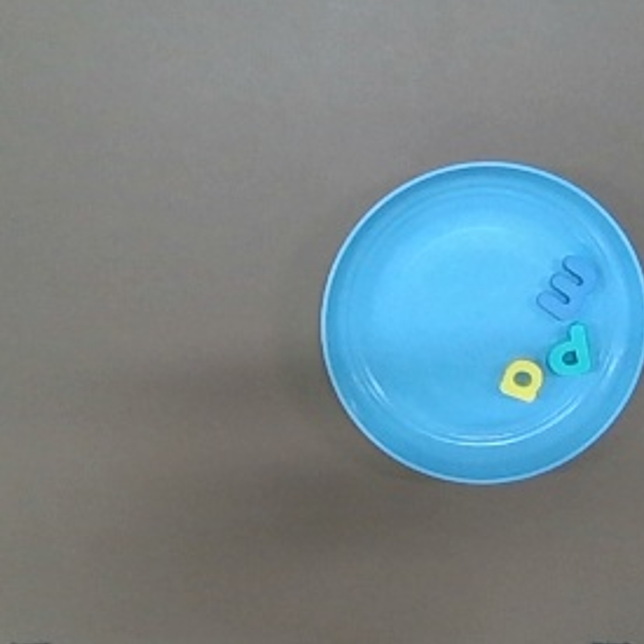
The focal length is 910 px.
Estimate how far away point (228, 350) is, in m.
0.573
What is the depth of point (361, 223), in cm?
53.0
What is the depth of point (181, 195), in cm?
55.6
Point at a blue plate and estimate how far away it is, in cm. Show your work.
Position in the image: (446, 275)
Endpoints: (484, 162), (484, 481)
Apparent span = 481 − 162 = 319 px
True span ≈ 19.6 cm
Depth = focal length × true span / apparent span = 910 × 19.6 / 319 = 55.9 cm
